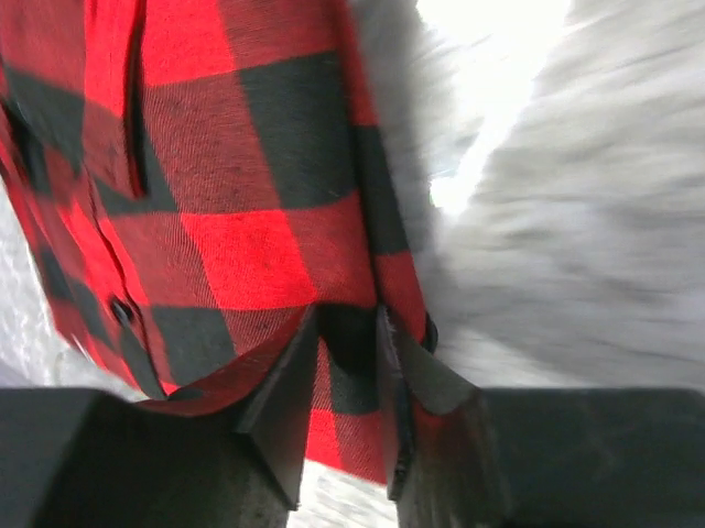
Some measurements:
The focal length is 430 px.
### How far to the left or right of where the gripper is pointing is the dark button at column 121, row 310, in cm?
For the dark button at column 121, row 310: 10.6 cm to the left.

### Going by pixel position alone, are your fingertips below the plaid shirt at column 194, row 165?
Yes.

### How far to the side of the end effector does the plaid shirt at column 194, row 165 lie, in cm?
Best guess: 4.8 cm to the left.

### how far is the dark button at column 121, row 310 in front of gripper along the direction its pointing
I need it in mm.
28 mm from the fingertips.

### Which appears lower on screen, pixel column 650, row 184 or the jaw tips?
In the photo, the jaw tips appear lower than pixel column 650, row 184.

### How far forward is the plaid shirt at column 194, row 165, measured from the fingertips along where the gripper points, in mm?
About 29 mm, forward only.

